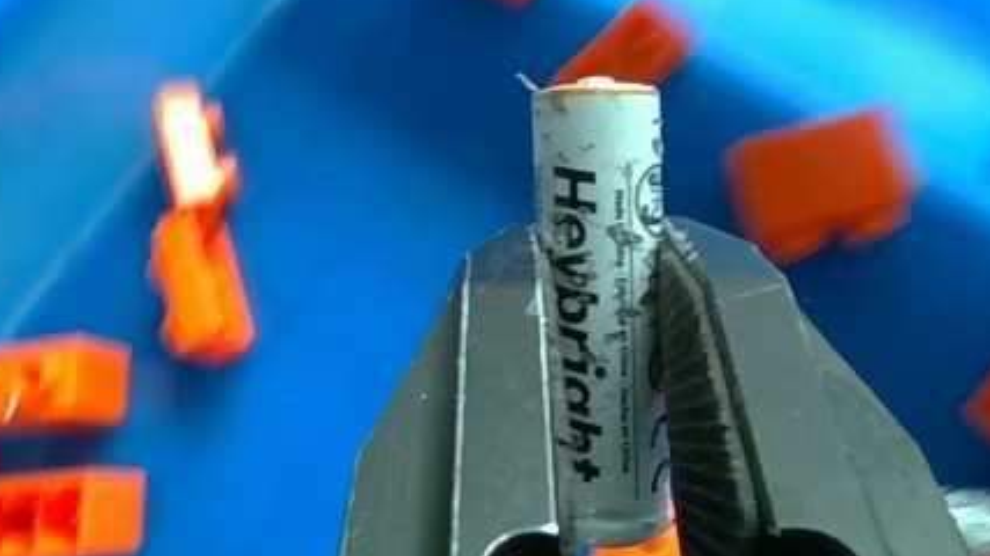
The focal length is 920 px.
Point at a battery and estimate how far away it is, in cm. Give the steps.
Position in the image: (599, 306)
Edge pixels: (595, 77), (605, 543)
Apparent size = sqrt((605 - 595)^2 + (543 - 77)^2) = 466 px
Real size ≈ 4.7 cm
Depth = focal length * real size / apparent size = 920 * 4.7 / 466 = 9.3 cm
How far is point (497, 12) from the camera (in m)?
0.218
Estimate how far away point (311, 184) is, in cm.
21.7
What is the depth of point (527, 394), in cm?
6.7
